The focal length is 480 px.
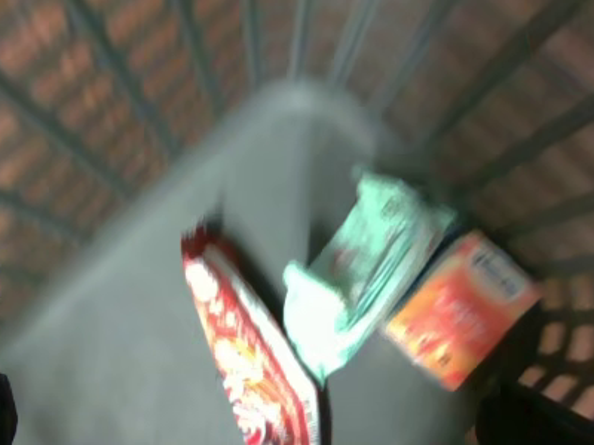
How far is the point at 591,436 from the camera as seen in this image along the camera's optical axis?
0.239 ft

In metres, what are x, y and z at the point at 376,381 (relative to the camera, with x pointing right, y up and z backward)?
(0.046, -0.094, -0.288)

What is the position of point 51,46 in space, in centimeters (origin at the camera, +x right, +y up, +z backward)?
(-8.0, 5.7, -14.9)

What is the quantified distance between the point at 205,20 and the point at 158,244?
145mm

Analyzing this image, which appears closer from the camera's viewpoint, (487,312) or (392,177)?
(487,312)

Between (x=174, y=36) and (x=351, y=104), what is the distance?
14.2 cm

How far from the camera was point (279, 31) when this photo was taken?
25.1cm

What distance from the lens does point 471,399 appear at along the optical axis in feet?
0.933

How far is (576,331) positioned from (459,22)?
0.549 feet

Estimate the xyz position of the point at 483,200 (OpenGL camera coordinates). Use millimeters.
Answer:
(104, 12, -287)

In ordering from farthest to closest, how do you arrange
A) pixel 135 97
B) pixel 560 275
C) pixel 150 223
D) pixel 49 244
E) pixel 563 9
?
pixel 150 223, pixel 560 275, pixel 49 244, pixel 135 97, pixel 563 9

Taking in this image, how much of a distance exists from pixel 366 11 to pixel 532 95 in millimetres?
82

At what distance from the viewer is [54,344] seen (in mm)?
281

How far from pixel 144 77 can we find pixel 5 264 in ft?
0.392

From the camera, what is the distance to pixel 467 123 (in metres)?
0.252

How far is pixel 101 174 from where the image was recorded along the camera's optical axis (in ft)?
0.759

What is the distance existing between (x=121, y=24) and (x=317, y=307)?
165 mm

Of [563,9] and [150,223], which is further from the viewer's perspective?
[150,223]

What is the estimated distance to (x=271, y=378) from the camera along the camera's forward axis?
0.266 metres

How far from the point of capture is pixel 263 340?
0.266 meters

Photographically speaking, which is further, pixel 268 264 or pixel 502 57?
pixel 268 264

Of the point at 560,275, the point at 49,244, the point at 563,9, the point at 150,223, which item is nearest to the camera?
the point at 563,9

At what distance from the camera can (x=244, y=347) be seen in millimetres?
268
